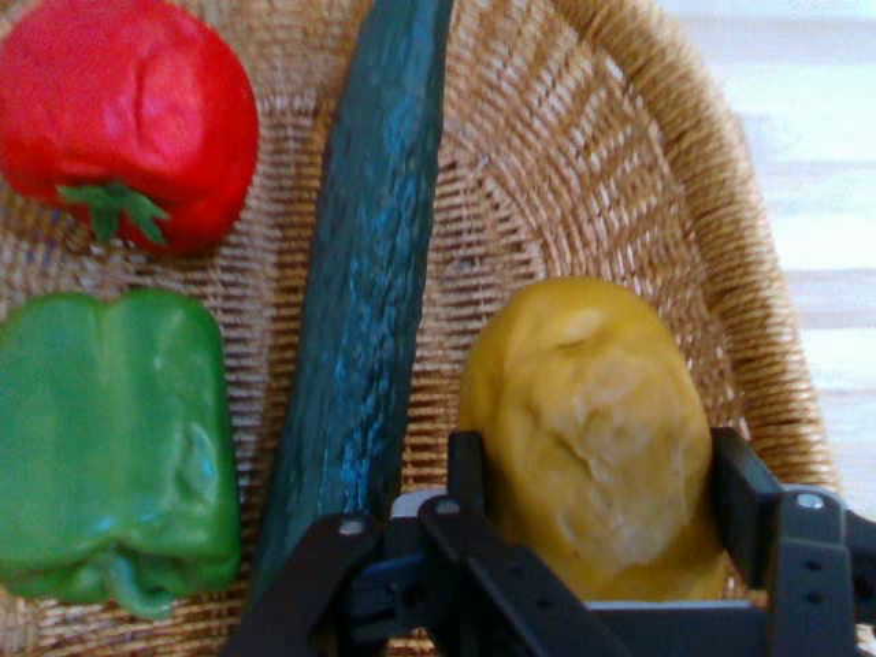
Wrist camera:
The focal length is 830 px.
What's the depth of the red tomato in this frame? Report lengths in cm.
23.6

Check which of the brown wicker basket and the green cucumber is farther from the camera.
brown wicker basket

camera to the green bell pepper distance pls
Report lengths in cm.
20.1

